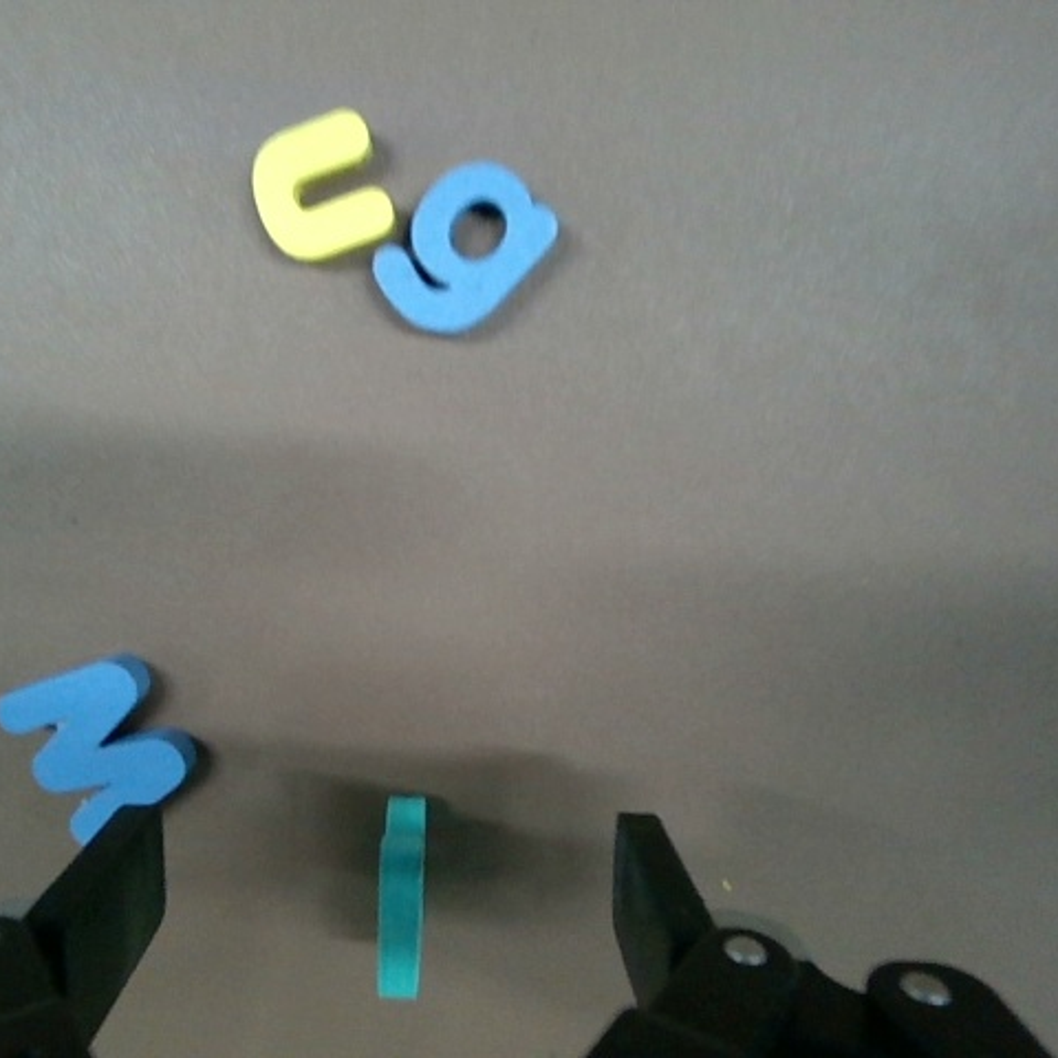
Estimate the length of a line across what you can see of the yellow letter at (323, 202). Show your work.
True size ≈ 2.5 cm
Opposite edges: (297, 123), (341, 255)
Size in the image = sqrt((341 - 297)^2 + (255 - 123)^2) = 139 px
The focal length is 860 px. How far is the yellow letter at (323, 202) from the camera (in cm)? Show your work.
Depth = focal length * true size / size in the image = 860 * 2.5 / 139 = 15.5 cm
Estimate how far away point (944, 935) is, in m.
0.182
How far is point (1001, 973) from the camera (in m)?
0.183
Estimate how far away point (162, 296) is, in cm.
16.9
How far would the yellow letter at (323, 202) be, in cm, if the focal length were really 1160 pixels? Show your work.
Depth = focal length * true size / size in the image = 1160 * 2.5 / 139 = 20.9 cm
